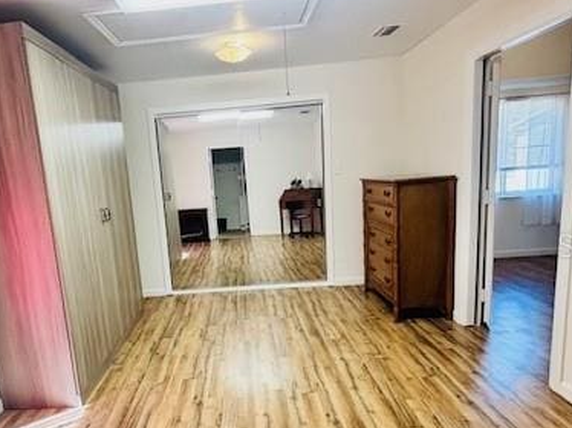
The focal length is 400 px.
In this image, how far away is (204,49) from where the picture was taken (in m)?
3.42

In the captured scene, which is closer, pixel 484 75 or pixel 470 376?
pixel 470 376

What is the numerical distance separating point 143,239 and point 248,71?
2192mm

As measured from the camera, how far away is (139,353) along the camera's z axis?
297 centimetres

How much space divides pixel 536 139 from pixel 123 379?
555cm

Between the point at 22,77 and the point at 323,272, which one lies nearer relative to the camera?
the point at 22,77

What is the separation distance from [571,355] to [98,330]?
2.88 m

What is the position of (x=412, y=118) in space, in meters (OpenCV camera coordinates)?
(1.19, -0.93, 4.38)

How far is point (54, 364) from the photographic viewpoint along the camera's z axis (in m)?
2.19

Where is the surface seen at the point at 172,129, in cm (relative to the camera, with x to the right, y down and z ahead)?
(-242, -174, 805)

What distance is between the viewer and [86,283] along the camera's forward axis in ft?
8.13

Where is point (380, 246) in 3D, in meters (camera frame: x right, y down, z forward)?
(0.83, 0.33, 3.95)

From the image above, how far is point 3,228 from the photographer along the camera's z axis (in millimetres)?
2070

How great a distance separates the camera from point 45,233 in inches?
82.8

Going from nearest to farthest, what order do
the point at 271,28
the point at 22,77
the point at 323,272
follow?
the point at 22,77
the point at 271,28
the point at 323,272

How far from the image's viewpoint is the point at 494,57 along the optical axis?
322 centimetres

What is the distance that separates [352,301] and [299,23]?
2559 mm

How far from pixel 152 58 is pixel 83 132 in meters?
1.14

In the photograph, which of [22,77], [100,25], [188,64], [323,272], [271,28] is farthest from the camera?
[323,272]

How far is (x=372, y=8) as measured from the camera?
3.00 meters

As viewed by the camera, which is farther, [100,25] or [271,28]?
[271,28]

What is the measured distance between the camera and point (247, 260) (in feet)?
20.4

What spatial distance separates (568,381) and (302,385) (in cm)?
145
